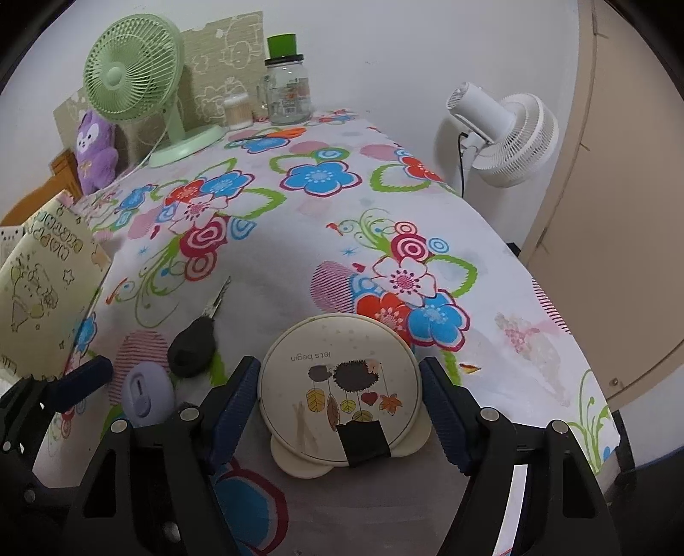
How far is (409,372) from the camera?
112mm

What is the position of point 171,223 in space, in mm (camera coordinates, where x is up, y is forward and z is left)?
(70, 220, 169)

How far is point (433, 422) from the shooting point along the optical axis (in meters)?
0.092

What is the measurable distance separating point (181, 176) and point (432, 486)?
430mm

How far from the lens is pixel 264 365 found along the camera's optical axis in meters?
0.116

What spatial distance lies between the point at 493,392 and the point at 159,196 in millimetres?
395

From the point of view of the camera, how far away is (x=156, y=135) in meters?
0.435

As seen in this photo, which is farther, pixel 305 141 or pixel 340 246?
pixel 305 141

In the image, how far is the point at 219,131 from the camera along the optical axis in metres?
0.416

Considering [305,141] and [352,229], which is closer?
[352,229]

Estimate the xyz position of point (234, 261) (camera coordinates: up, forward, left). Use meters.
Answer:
(0.023, 0.177, 0.076)

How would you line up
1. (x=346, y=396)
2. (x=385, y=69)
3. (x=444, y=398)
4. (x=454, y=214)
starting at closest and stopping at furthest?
(x=444, y=398), (x=346, y=396), (x=454, y=214), (x=385, y=69)

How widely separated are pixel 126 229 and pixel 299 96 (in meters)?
0.363

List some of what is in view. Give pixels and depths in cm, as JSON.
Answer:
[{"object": "round cream case", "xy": [340, 385], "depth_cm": 11.0}]

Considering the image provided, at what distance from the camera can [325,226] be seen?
19.7 cm

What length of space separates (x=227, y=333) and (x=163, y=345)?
47 millimetres

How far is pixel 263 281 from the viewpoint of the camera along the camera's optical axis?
6.43 inches

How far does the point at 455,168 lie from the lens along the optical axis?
718mm
